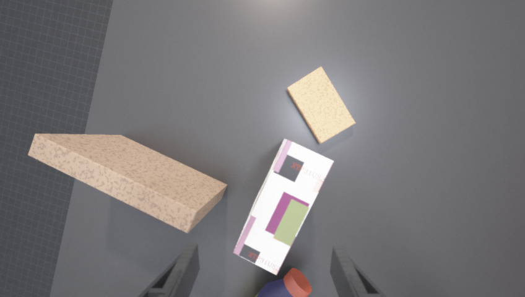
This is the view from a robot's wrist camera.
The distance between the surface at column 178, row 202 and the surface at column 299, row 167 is 104 mm.
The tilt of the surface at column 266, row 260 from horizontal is 0°.
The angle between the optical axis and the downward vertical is 6°.
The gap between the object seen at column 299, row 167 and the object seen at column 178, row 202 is 40 mm.
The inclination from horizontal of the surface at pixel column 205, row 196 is 90°.
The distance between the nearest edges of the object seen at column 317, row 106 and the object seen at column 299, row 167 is 14 mm.
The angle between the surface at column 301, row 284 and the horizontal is 89°.
